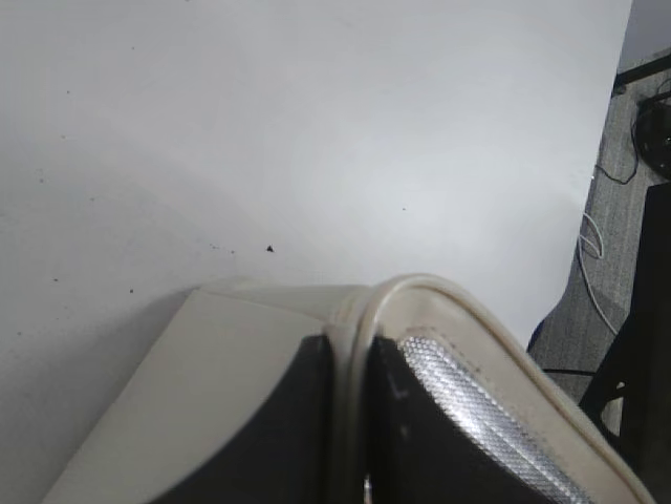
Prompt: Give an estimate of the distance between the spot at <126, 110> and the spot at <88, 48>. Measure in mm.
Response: approx. 30 millimetres

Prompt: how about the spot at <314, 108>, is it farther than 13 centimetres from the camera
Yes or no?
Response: yes

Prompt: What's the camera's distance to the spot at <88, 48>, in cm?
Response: approx. 23.2 centimetres

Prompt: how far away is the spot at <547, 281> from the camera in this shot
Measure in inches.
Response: approx. 14.8 inches

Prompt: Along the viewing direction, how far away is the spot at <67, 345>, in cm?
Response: approx. 21.5 centimetres

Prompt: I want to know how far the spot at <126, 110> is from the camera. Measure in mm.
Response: approx. 237 millimetres

